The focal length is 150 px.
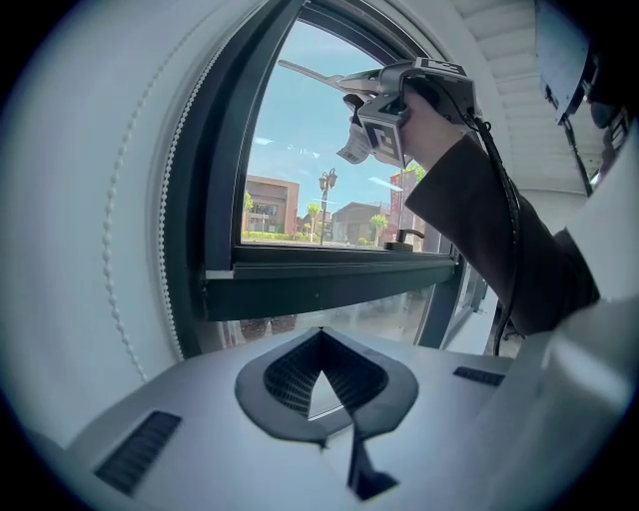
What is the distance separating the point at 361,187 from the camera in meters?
0.345

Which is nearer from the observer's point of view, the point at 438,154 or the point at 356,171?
the point at 438,154

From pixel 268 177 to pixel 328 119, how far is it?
204mm

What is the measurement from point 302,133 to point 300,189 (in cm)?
11.8

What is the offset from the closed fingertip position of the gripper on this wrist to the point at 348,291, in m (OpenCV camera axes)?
(0.048, 0.013, 0.161)

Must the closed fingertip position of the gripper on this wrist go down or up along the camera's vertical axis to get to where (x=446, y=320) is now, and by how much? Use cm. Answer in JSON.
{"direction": "down", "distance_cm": 26.4}

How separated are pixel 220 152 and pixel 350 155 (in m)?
0.163

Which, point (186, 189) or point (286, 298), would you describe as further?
point (286, 298)

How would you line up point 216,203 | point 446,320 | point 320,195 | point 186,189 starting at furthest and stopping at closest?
point 446,320, point 320,195, point 216,203, point 186,189

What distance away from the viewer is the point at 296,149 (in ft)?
0.837

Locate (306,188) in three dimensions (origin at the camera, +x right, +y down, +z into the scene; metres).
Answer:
(-0.024, -0.134, 0.282)

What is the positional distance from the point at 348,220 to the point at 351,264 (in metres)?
0.130

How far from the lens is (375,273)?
0.959 ft

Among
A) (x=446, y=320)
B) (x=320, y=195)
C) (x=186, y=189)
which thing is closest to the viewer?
(x=186, y=189)

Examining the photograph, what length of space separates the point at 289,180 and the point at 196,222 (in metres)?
0.182

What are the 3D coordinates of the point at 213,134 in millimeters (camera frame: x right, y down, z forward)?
(-122, -142, 125)

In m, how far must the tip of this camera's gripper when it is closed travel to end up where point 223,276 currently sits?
0.136

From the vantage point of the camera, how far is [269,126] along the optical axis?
0.723 feet

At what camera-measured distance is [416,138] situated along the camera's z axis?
0.376 ft

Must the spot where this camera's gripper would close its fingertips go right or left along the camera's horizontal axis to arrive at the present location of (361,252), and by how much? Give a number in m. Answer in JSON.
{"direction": "right", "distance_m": 0.075}

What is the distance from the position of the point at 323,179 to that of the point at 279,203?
0.363ft

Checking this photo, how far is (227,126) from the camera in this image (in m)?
0.131

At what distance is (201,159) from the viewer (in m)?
0.121

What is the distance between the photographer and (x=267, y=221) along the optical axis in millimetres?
257

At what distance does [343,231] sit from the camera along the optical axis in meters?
0.338

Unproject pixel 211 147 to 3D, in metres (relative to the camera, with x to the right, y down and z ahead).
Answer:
(-0.123, -0.125, 0.129)

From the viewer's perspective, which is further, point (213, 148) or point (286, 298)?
point (286, 298)
